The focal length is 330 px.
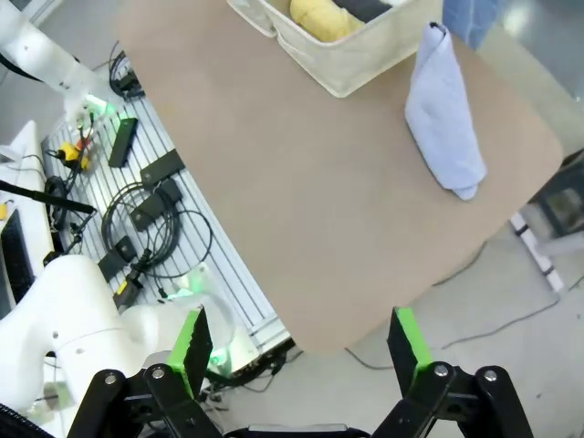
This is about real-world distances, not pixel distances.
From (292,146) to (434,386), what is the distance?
521mm

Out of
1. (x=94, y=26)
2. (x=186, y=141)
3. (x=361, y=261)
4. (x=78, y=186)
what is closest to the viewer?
(x=361, y=261)

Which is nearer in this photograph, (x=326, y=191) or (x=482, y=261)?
(x=326, y=191)

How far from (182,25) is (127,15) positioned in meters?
0.282

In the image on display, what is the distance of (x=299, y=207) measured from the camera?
1.795 ft

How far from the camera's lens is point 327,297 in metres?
0.511

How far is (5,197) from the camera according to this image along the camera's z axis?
2.942 feet

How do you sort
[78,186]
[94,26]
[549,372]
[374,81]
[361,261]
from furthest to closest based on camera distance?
[94,26] → [549,372] → [78,186] → [374,81] → [361,261]

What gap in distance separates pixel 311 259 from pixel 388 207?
0.148 metres

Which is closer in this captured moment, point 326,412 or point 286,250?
point 286,250

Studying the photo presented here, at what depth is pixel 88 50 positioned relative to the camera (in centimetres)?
213.4

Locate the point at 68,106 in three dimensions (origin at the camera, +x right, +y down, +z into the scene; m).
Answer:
(-0.698, -0.374, 0.819)

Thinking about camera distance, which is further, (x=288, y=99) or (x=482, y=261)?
(x=482, y=261)

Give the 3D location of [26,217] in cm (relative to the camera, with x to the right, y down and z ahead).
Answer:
(-87.6, -2.9, 84.2)

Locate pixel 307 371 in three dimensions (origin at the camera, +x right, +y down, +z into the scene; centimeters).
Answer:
(6.3, 66.0, 141.0)

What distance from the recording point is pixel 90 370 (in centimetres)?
31.5

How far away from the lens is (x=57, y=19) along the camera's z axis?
2547mm

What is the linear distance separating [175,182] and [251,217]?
32.2 cm

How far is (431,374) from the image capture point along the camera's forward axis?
91 mm

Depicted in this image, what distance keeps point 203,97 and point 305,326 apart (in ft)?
1.609

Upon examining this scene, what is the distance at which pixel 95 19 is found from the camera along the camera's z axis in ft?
7.351

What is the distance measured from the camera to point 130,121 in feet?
2.780

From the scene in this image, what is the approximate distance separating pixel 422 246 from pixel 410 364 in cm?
41.7
